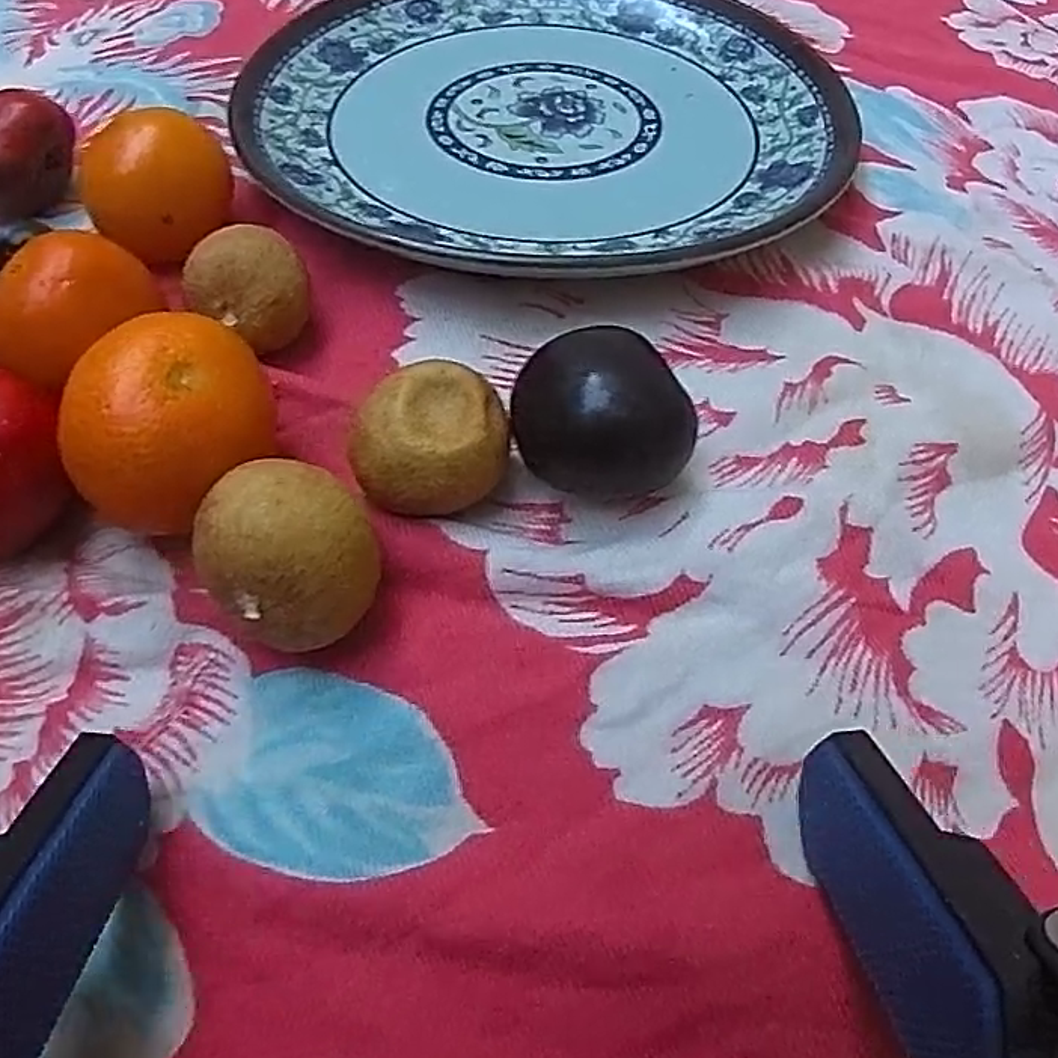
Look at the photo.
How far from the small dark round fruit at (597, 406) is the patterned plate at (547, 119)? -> About 109 mm.
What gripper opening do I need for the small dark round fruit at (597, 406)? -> About 27 mm.
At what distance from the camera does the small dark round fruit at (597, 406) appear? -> About 133 mm.
